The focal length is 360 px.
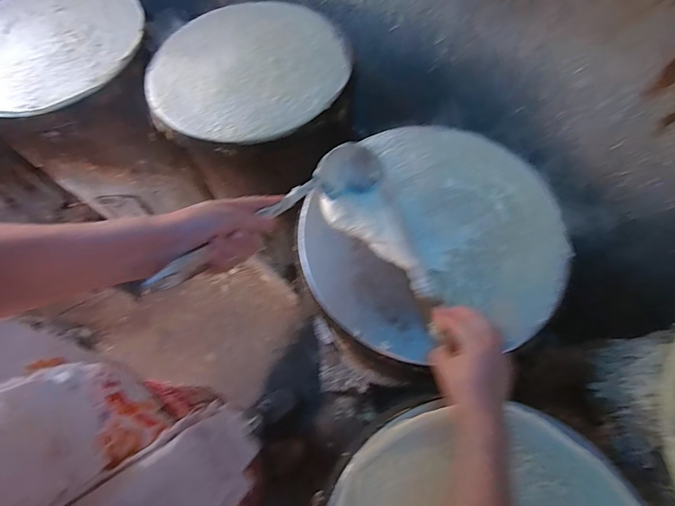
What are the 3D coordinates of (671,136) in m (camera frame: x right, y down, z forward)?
(0.608, -0.212, 0.658)

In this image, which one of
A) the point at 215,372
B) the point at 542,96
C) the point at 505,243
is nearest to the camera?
the point at 505,243

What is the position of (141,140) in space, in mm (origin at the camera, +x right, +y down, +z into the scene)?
(-414, -237, 765)

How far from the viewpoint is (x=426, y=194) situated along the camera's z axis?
1.771 feet

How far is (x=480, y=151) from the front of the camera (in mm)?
566

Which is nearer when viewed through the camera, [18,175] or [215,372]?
[18,175]

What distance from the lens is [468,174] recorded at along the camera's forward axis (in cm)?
54.9

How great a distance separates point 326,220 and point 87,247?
0.963 feet

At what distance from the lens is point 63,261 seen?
31.7 centimetres

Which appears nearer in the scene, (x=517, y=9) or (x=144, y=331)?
(x=517, y=9)

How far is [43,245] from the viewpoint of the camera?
0.307 m

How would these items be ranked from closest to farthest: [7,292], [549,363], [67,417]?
[67,417]
[7,292]
[549,363]

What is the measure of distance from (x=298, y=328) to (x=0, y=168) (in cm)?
90.4

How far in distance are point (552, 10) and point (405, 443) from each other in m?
0.742

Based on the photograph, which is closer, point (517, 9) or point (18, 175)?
point (517, 9)

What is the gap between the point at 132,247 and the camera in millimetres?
335

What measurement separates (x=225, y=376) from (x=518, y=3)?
4.172 ft

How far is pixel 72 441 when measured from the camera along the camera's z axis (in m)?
0.166

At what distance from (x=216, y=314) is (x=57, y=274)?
1062 mm

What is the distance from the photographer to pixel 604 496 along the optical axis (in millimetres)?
393

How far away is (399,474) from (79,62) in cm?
85.5

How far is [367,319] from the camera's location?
47.9 cm

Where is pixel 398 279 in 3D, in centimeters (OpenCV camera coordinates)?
(8.3, 3.5, 48.8)
